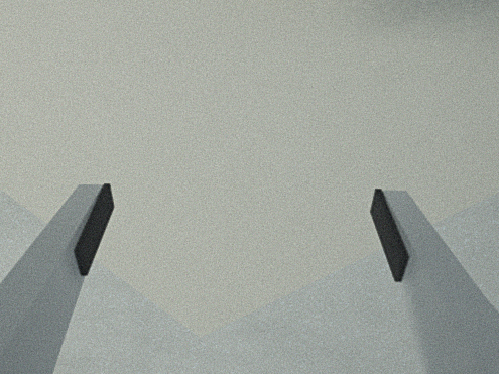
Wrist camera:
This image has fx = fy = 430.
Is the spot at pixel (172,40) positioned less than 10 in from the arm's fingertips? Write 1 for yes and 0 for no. 1
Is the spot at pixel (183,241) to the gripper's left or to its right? Confirmed: left.
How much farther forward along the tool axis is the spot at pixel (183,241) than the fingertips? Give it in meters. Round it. Roughly 0.11 m ahead of the tips.
